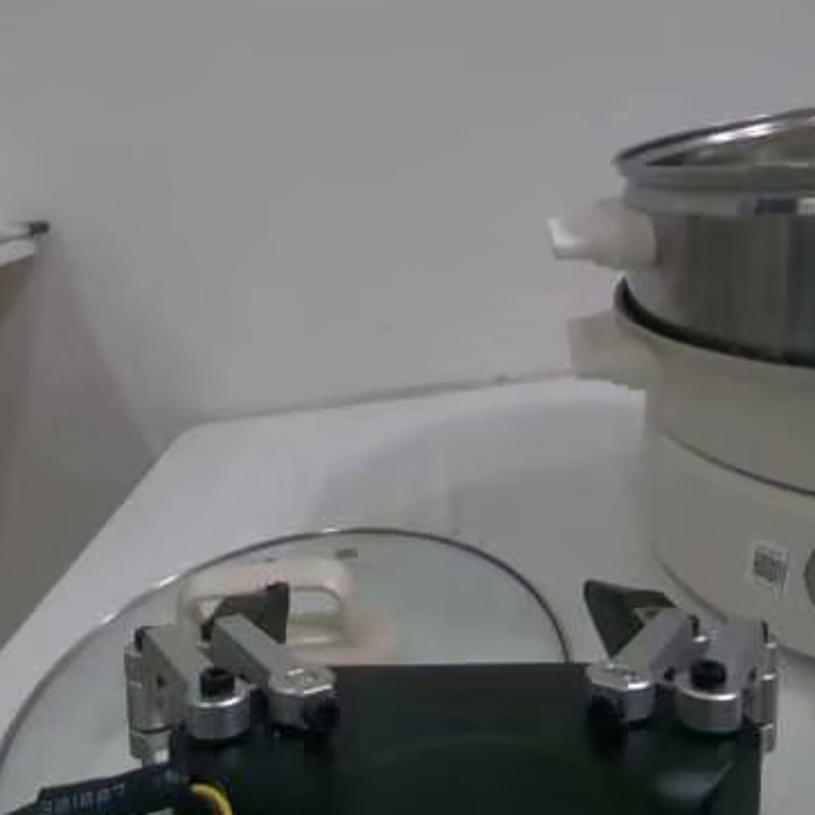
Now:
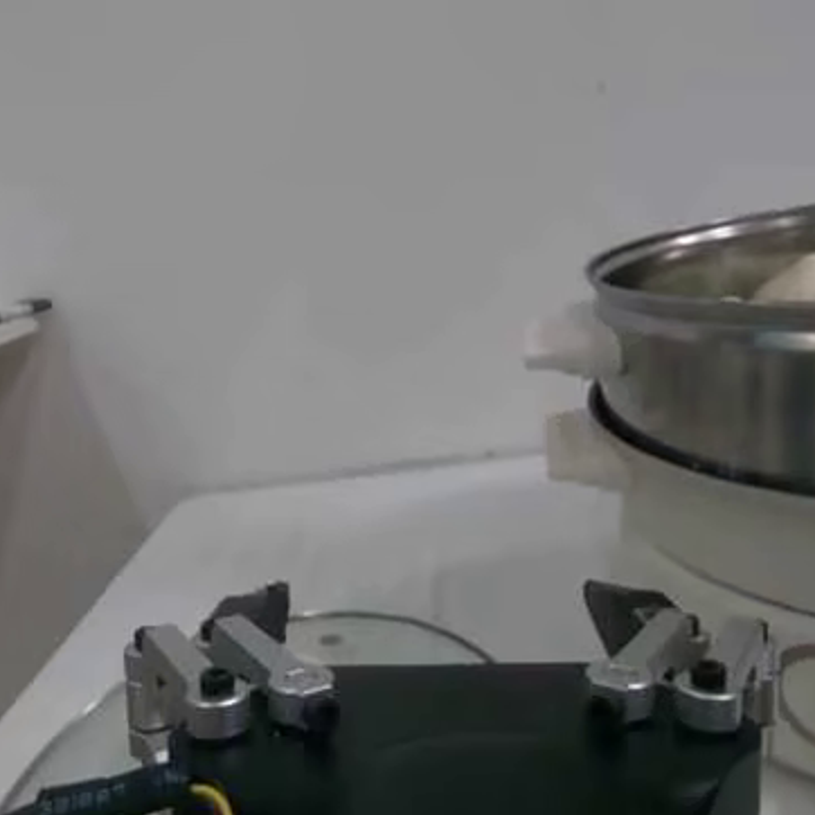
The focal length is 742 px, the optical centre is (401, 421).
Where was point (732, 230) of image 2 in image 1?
[769, 128]
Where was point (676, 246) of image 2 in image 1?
[709, 144]
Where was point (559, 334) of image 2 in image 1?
[589, 222]
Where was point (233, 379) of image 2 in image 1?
[237, 302]
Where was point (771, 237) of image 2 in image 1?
[809, 134]
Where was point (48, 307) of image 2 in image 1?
[45, 229]
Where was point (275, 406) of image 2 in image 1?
[281, 330]
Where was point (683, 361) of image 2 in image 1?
[721, 236]
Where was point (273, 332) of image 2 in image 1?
[278, 252]
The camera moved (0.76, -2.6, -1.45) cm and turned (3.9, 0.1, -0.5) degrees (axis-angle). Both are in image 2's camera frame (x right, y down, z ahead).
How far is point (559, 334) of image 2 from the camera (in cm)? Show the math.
In image 1: (589, 222)
Lens distortion: small
Without the rotation = (589, 222) rotated by (-3.9, -0.1, 0.5) degrees = (586, 277)
Shift in y = 277 − 334 = -57 px
Pixels from centre = 277 − 421 = -144 px
Depth = (focal length × move down − pixels from centre × move ahead) / shift = (742 × (-2.6) − (-144) × (-1.45)) / (-57) = (-1929.2 − 208.8) / (-57) = -2138 / (-57) = 37.5 cm
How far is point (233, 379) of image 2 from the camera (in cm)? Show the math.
In image 1: (237, 302)
Lens distortion: small
Without the rotation = (237, 302) rotated by (-3.9, -0.1, 0.5) degrees = (238, 352)
Shift in y = 352 − 379 = -27 px
Pixels from centre = 352 − 421 = -69 px
Depth = (focal length × move down − pixels from centre × move ahead) / shift = (742 × (-2.6) − (-69) × (-1.45)) / (-27) = (-1929.2 − 100.05) / (-27) = -2029.25 / (-27) = 75.2 cm
